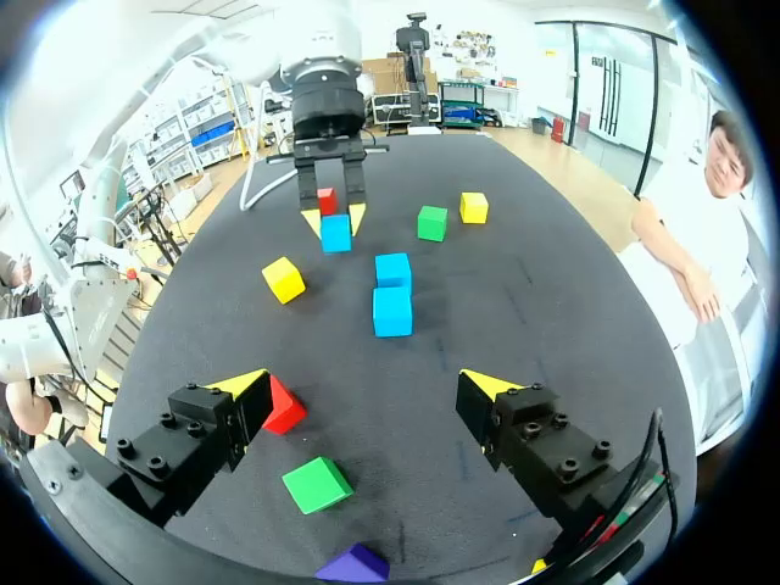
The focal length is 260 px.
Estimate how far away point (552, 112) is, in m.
3.106
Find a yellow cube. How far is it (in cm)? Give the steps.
Pixel: (283, 277)
Endpoints: (270, 288), (297, 271)
Size in pixels = √((297 - 270)² + (288 - 271)²) = 32 px
Real size ≈ 3.1 cm
Depth = focal length × real size / size in pixels = 260 × 3.1 / 32 = 25.2 cm
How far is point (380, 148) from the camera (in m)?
0.260
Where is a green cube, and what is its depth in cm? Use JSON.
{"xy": [432, 219], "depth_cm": 28.0}
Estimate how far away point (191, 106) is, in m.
2.700
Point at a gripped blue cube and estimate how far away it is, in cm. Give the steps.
Pixel: (334, 230)
Endpoints: (335, 215), (335, 251)
Size in pixels = 251 - 215 = 36 px
Real size ≈ 4.0 cm
Depth = focal length × real size / size in pixels = 260 × 4.0 / 36 = 28.9 cm
